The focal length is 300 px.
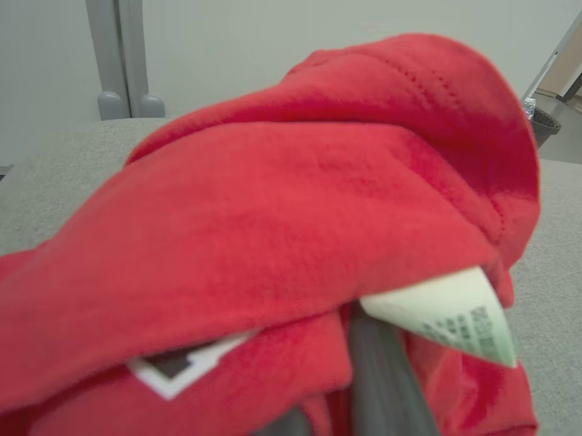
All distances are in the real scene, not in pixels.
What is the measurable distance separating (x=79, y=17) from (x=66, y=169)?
14.91 inches

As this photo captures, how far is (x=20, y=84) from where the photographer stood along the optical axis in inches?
19.54

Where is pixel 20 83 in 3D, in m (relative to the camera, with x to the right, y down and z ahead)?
(-0.435, -0.218, 0.496)

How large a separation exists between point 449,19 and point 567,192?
457mm

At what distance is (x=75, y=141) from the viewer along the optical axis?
263 millimetres

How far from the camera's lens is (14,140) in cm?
55.3

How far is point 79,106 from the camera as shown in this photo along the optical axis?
54.4 cm

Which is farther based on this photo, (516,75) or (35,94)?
(516,75)

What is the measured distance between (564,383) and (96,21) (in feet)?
2.237

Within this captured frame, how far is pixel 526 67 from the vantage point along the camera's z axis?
0.711 metres

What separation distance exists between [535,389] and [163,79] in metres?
0.637

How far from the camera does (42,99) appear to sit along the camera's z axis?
52.1 centimetres

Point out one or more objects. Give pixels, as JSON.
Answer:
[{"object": "red clothing", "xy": [296, 200]}]

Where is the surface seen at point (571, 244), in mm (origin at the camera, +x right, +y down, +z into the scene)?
(269, 25, 256)

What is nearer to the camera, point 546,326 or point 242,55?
point 546,326

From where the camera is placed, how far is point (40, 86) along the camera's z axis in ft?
1.662

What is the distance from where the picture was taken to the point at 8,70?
47.9 cm

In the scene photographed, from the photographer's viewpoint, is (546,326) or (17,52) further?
(17,52)
